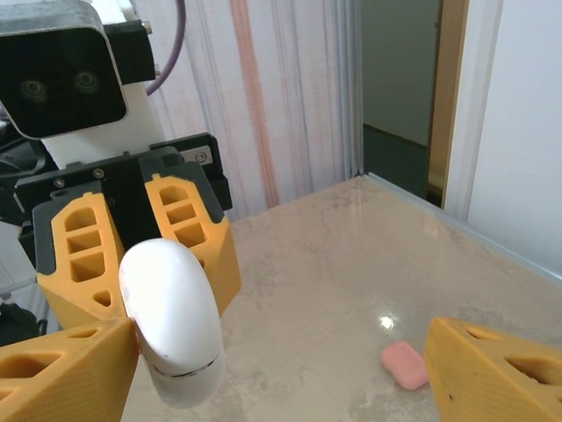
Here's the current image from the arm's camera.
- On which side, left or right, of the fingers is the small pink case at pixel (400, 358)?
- right
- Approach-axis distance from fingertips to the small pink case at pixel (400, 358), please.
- 237mm
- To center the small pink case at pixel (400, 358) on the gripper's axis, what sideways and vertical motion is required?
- right 148mm, then down 285mm
